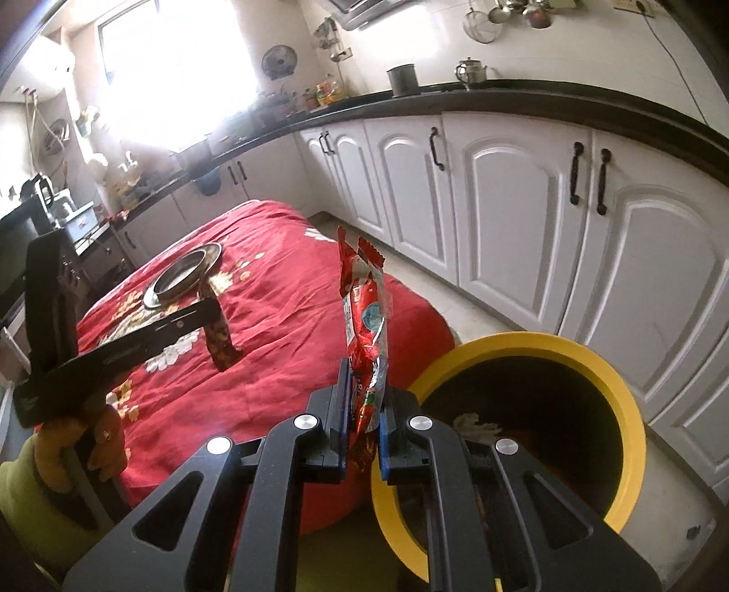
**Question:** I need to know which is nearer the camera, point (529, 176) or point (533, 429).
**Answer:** Point (533, 429).

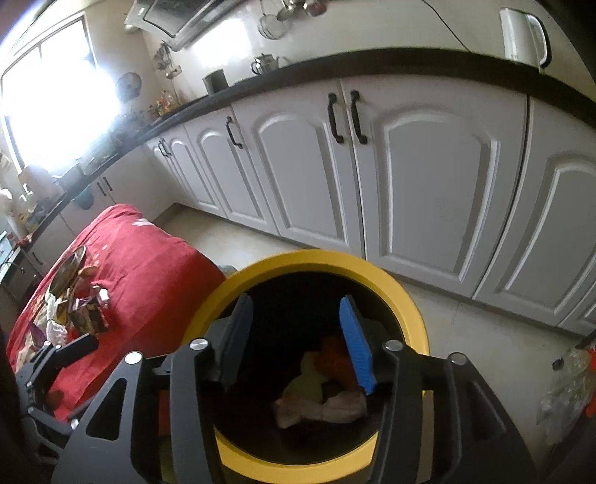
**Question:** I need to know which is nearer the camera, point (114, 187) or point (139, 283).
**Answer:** Point (139, 283).

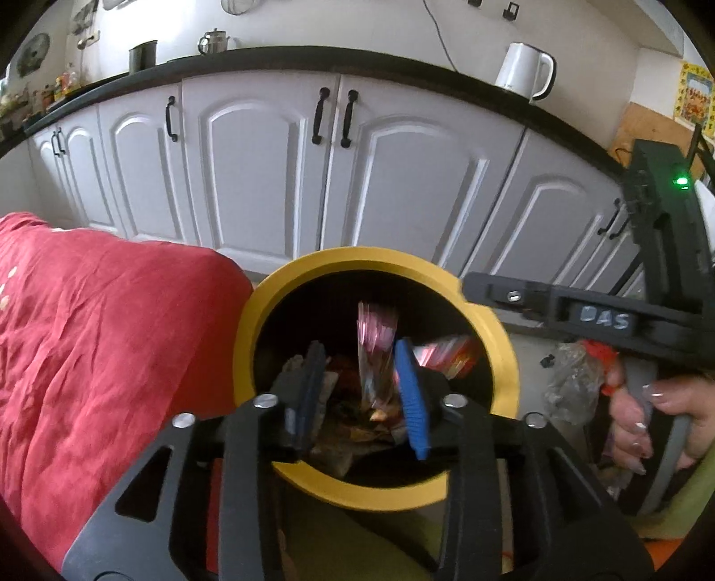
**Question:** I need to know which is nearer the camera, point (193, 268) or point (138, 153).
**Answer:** Point (193, 268).

